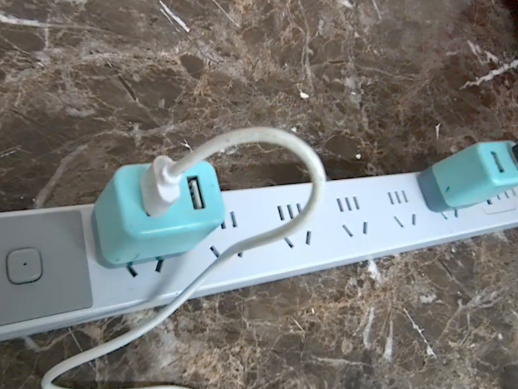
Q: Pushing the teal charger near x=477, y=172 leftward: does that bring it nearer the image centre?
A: yes
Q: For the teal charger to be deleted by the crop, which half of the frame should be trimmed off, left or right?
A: right
